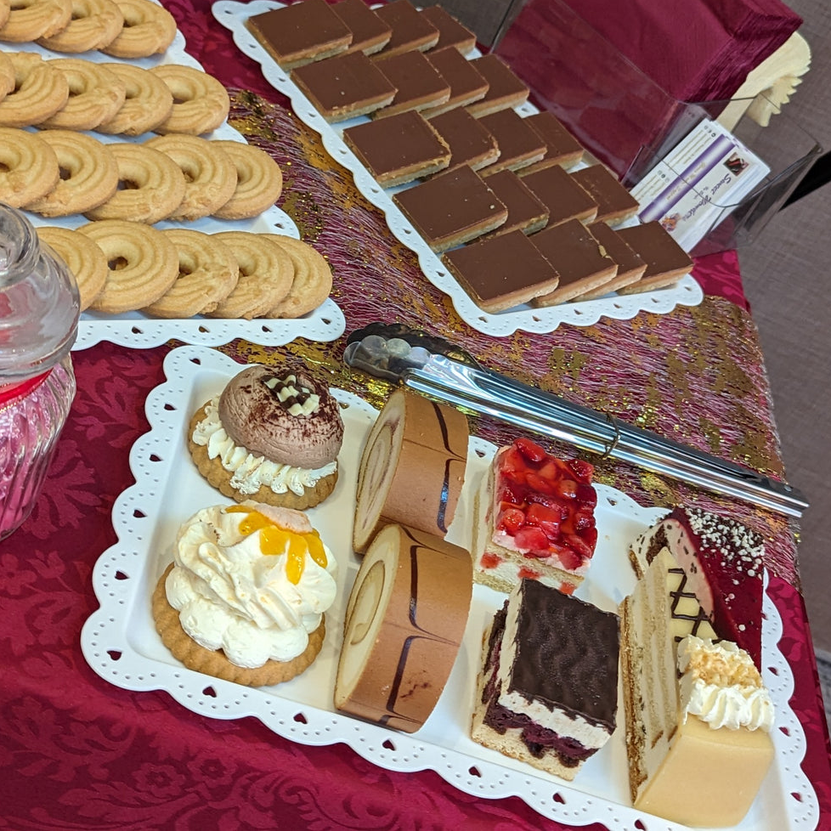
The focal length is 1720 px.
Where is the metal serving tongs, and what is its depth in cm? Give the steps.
Pixel: (550, 415)
Edge pixels: (347, 342), (804, 507)
Apparent size = sqrt((804 - 347)^2 + (507 - 342)^2) = 486 px
True size ≈ 29.6 cm
Depth = focal length * true size / apparent size = 1720 * 29.6 / 486 = 104.8 cm
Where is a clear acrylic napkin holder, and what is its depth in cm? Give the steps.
Pixel: (641, 113)
Edge pixels: (503, 22), (781, 204)
Apparent size = sqrt((781 - 503)^2 + (204 - 22)^2) = 332 px
True size ≈ 25.1 cm
Depth = focal length * true size / apparent size = 1720 * 25.1 / 332 = 130.0 cm
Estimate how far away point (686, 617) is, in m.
0.946
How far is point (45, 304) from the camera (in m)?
0.786
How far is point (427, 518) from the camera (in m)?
0.907
